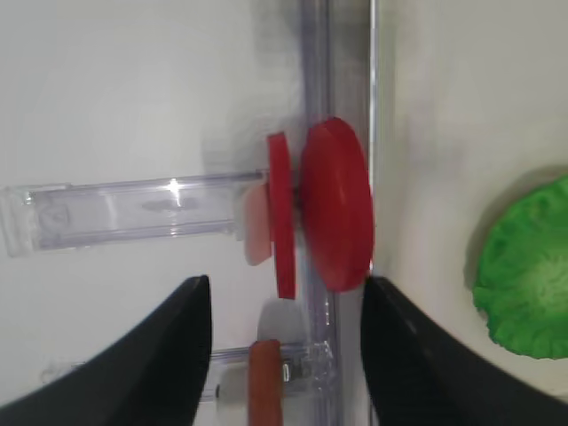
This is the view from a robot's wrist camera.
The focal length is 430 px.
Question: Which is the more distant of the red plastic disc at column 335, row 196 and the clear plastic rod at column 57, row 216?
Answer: the clear plastic rod

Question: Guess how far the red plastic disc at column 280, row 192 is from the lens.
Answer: about 17.1 centimetres

